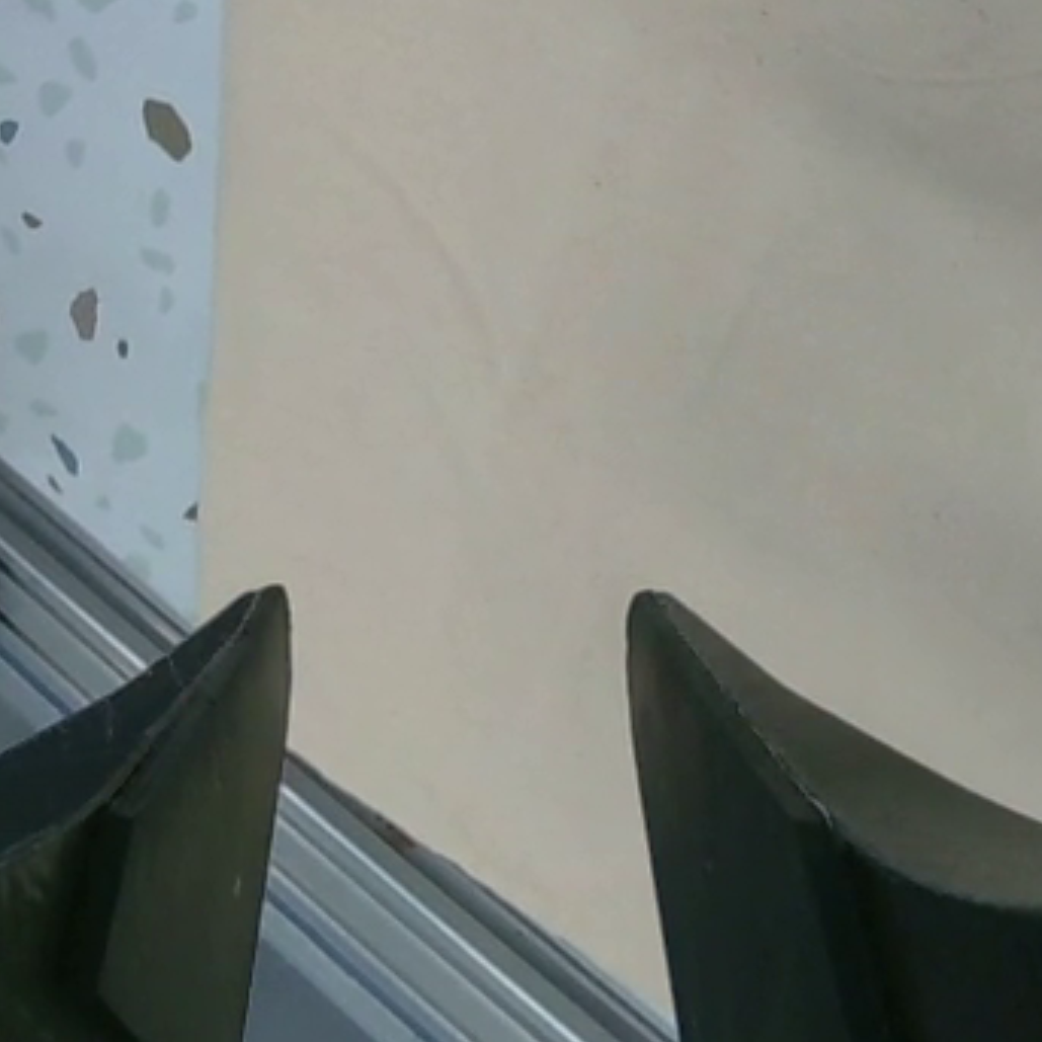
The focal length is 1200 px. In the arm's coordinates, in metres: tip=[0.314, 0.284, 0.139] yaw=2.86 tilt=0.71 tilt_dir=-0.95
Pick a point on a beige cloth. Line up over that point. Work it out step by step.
Beige cloth: at (824, 171)
Going straight down, the gripper lands at: (801, 333)
Offset right in the picture ≈ 0.001 m
Offset up in the picture ≈ 0.033 m
Picture right, in the arm's axes = (cos(yaw), sin(yaw)) = (cos(2.86), sin(2.86)) = (-0.961, 0.278)
Picture up, in the arm's axes = (-sin(yaw), cos(yaw)) = (-0.278, -0.961)
Move = offset right · picture right + offset up · picture up = 0.001 · (-0.961, 0.278) + 0.033 · (-0.278, -0.961) = (-0.010, -0.031) m
New position = tip + move = (0.314, 0.284) + (-0.010, -0.031) = (0.304, 0.253) m
Length of the move = √((-0.010)² + (-0.031)²) = 0.033 m
Already lined up (within 0.02 m)? 0.033 ≥ 0.02, so no
